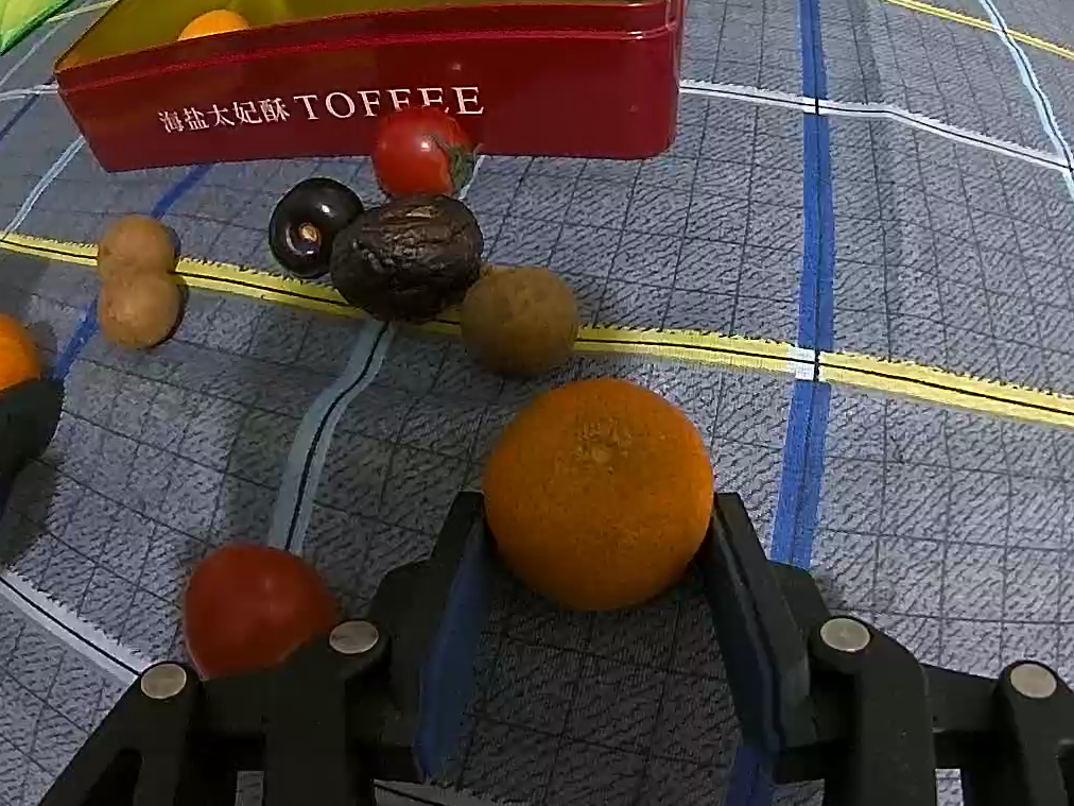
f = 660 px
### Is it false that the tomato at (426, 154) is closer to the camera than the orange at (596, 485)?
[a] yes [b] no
a

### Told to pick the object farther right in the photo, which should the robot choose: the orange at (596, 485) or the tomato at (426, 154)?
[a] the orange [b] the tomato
a

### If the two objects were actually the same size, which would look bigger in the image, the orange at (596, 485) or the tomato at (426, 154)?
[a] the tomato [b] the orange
b

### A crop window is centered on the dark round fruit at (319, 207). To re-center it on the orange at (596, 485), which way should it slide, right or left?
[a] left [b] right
b

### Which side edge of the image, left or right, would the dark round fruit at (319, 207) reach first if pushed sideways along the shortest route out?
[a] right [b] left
b

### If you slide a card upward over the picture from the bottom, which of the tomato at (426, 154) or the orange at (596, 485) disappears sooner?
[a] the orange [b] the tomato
a

